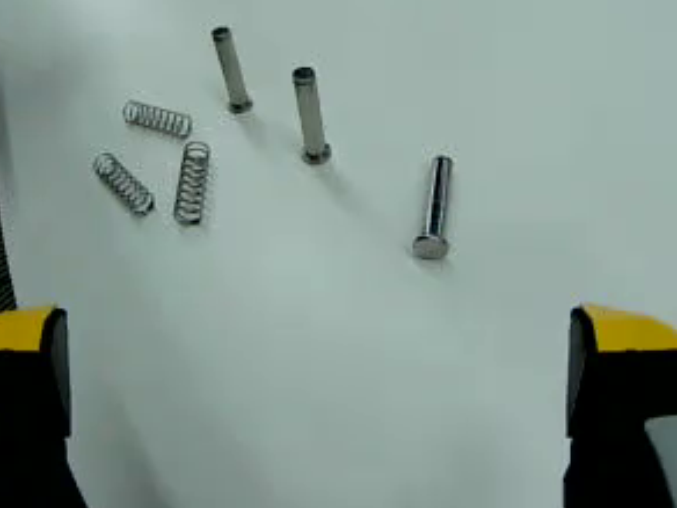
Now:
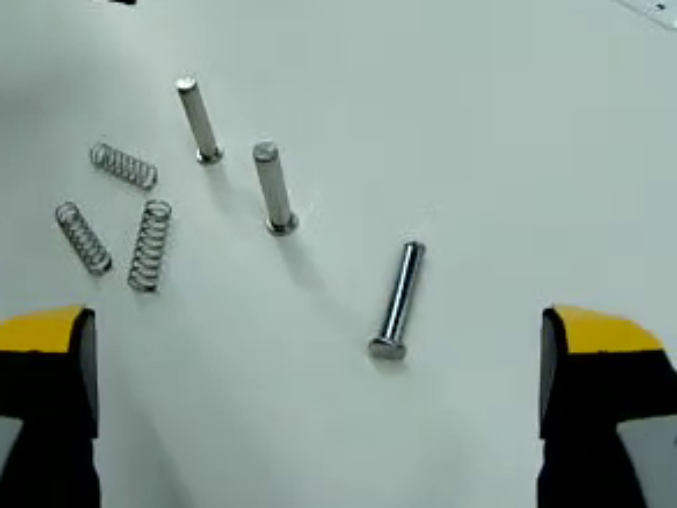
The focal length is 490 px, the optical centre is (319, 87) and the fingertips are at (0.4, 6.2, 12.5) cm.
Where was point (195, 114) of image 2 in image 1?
[228, 61]
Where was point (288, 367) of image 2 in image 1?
[337, 275]
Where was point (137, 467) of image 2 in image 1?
[177, 405]
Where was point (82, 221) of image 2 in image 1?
[121, 169]
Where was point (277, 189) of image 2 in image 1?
[313, 116]
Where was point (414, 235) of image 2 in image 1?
[440, 151]
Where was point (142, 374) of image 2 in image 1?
[191, 300]
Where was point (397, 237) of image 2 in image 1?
[425, 155]
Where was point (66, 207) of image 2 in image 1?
[103, 159]
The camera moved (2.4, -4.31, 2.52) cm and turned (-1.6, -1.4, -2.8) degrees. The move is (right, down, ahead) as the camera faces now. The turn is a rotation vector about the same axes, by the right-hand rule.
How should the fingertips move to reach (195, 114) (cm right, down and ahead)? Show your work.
In image 1: (228, 61)
Lens distortion: small
Corrected for the turn = (228, 61) rotated by (1.6, 1.4, 2.8) degrees = (242, 43)
Shift in y = 43 − 114 = -71 px
Pixels from centre = 43 − 87 = -44 px
Depth = (focal length × move down − pixels from centre × move ahead) / shift = (490 × (-4.31) − (-44) × 2.52) / (-71) = (-2111.9 − (-110.88)) / (-71) = -2001.02 / (-71) = 28.2 cm
Right of the camera ≈ -7.3 cm
Down from the camera ≈ 1.6 cm
Offset = (right, down, depth) − fingertips = (-7.3, 1.6, 28.2) − (0.4, 6.2, 12.5) = (-7.7, -4.6, 15.7) cm
Between the fingers? no
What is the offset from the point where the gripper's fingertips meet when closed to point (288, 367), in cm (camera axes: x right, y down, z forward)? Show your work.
In image 1: (337, 275)
Lens distortion: too large to triangulate
Estimated depth ≈ 19.5 cm
Right of the camera ≈ -1.4 cm
Down from the camera ≈ 12.6 cm
Offset = (right, down, depth) − fingertips = (-1.4, 12.6, 19.5) − (0.4, 6.2, 12.5) = (-1.8, 6.4, 7.0) cm
Between the fingers? no
